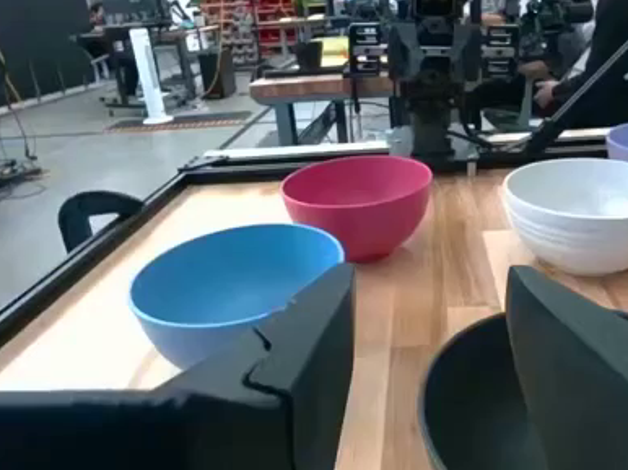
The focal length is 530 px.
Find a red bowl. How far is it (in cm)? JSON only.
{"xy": [368, 189], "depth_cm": 59.9}
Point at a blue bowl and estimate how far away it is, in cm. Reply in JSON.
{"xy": [231, 275], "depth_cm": 42.4}
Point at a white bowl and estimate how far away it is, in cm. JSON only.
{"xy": [575, 220], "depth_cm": 40.5}
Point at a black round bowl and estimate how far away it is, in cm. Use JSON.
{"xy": [477, 430], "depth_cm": 25.7}
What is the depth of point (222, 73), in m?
5.108
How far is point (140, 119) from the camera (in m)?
5.257
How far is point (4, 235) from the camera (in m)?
3.102
